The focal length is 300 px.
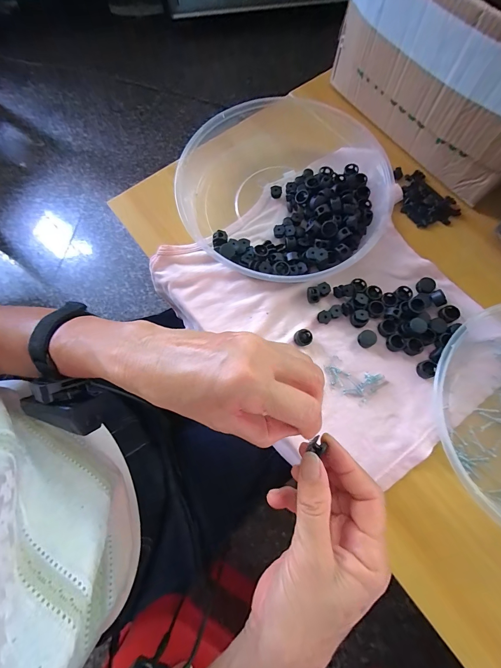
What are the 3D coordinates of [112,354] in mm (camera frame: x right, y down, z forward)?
(-91, 13, 197)

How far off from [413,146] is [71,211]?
1038mm

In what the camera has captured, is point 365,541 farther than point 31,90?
No

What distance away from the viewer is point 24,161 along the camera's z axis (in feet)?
3.393

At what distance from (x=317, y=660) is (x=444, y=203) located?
43.1 cm

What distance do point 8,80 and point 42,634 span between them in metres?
1.602

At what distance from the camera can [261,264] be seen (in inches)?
12.45

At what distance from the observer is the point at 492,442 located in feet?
0.906

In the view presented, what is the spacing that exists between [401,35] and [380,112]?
0.079 metres

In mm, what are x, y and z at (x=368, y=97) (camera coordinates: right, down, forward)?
(149, -299, 377)

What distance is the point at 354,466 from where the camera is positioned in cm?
19.6

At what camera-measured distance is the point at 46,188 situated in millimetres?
1018

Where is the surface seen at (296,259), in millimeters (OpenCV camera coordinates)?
(51, -82, 326)

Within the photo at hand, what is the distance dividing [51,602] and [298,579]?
16.7 cm

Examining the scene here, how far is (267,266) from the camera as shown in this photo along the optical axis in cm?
31.9

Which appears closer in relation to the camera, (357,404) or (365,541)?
(365,541)

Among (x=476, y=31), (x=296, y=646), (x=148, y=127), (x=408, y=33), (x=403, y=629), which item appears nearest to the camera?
(x=296, y=646)

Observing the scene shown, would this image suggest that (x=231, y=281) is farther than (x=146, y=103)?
No

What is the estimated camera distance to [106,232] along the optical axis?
97.5cm

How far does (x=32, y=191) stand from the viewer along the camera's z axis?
1003 millimetres

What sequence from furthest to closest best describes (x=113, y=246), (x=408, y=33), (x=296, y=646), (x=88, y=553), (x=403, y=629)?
(x=113, y=246) > (x=403, y=629) > (x=408, y=33) > (x=88, y=553) > (x=296, y=646)

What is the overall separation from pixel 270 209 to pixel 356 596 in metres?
0.358

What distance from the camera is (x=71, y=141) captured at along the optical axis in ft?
3.533
